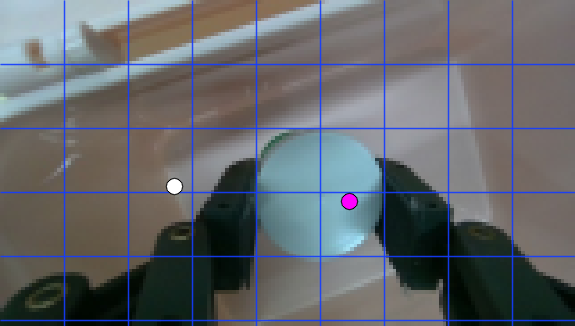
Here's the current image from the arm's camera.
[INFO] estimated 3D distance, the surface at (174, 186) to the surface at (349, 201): 0.131 m
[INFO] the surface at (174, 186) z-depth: 0.186 m
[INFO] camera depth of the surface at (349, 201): 0.091 m
